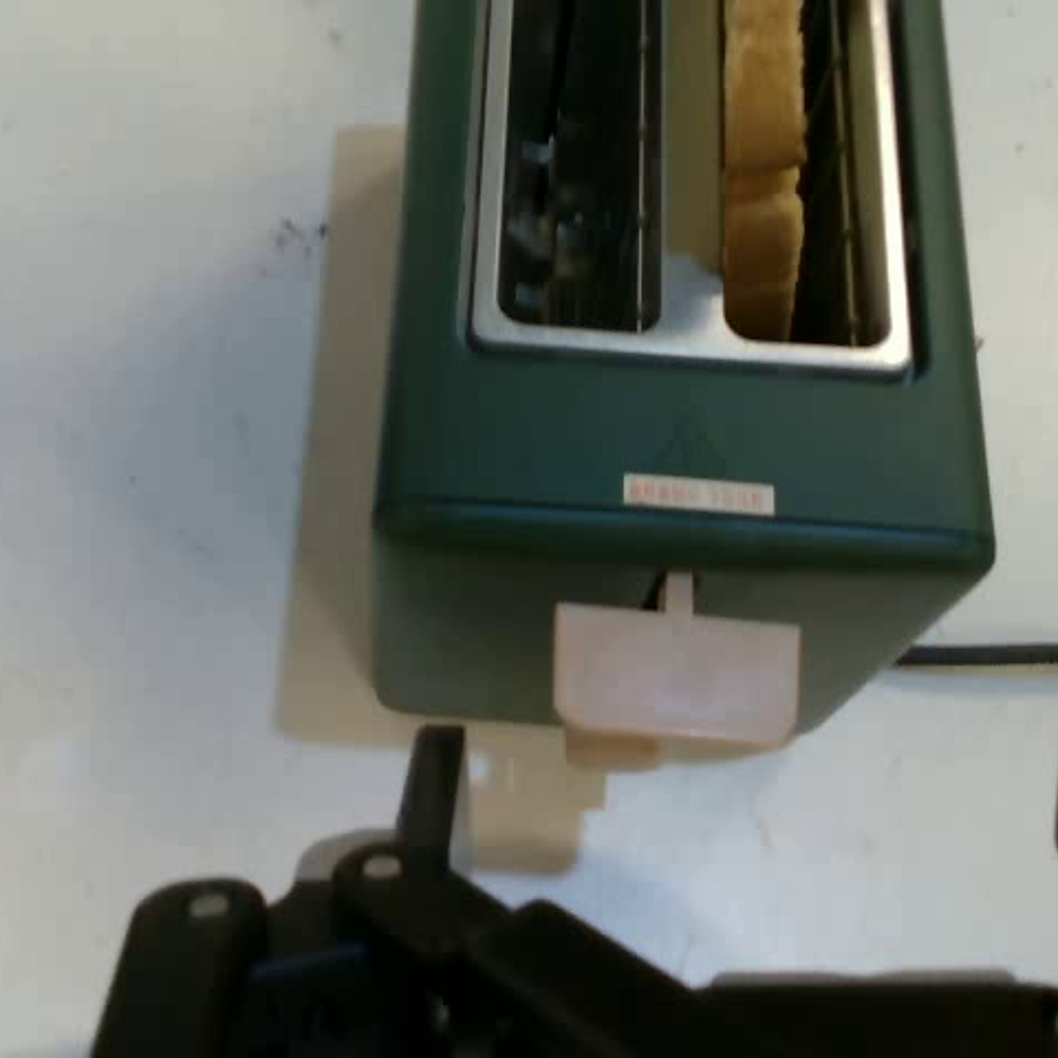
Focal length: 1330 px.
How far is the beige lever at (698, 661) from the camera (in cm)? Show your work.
Physical size ≈ 5.0 cm
Edge pixels: (553, 648), (799, 671)
Apparent size = √((799 − 553)² + (671 − 648)²) = 247 px
Depth = focal length × physical size ÷ apparent size = 1330 × 5.0 ÷ 247 = 26.9 cm
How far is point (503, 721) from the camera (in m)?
0.408
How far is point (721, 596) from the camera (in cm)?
28.4
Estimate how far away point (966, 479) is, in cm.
27.1
